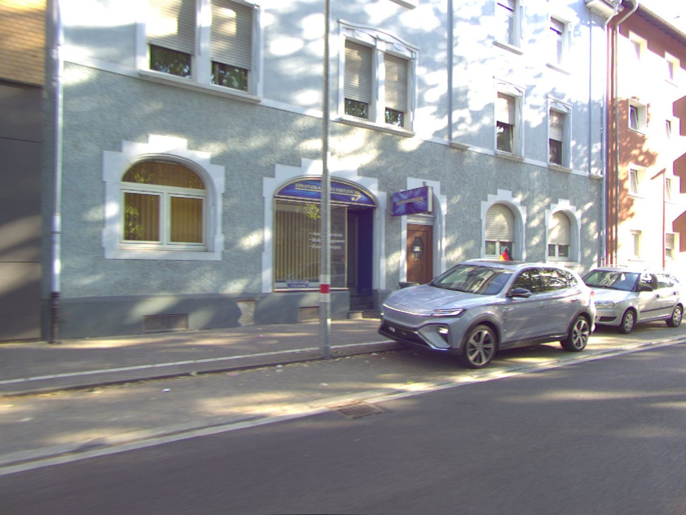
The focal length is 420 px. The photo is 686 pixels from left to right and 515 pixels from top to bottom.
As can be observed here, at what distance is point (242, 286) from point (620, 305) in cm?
888

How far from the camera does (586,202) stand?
57.1 feet

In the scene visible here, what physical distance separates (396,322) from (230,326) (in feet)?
12.6

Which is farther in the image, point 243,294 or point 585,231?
point 585,231

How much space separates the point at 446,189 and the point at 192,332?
27.6 ft

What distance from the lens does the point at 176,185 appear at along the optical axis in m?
8.72

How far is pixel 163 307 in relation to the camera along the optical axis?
27.0 ft

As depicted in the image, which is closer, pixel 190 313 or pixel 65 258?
pixel 65 258

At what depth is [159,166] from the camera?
9019mm

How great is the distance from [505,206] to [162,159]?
11.2 meters

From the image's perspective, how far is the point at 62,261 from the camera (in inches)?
289

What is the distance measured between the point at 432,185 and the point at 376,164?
2.10 m

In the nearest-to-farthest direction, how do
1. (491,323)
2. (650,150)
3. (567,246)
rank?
(491,323) → (567,246) → (650,150)

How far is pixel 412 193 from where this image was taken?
35.3ft

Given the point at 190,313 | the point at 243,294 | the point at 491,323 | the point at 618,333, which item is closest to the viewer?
the point at 491,323

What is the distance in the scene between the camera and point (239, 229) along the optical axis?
30.2 ft

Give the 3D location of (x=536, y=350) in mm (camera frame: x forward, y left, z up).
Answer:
(7743, -3432, -1601)

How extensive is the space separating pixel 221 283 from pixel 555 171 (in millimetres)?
13190

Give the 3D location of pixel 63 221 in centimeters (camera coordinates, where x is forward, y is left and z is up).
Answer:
(734, 505, 63)

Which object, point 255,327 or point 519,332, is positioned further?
point 255,327

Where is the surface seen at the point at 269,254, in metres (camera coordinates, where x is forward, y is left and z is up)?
(9.63, 1.72, 0.07)

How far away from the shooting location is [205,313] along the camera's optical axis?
8.71 meters

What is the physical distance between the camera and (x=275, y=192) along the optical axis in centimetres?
969
